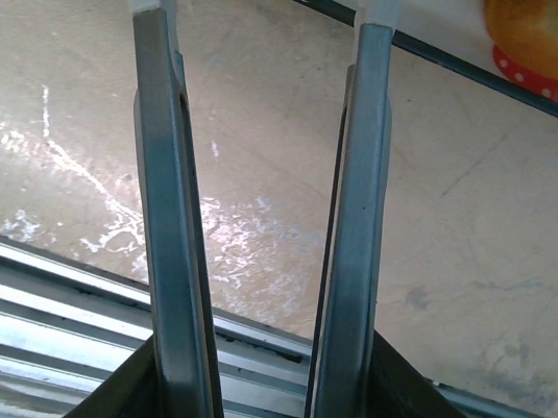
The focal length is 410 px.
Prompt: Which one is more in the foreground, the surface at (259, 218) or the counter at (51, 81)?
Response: counter at (51, 81)

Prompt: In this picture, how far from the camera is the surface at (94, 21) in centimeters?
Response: 17.2

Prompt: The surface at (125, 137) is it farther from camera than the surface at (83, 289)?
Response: no

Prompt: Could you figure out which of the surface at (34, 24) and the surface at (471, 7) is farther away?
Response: surface at (471, 7)

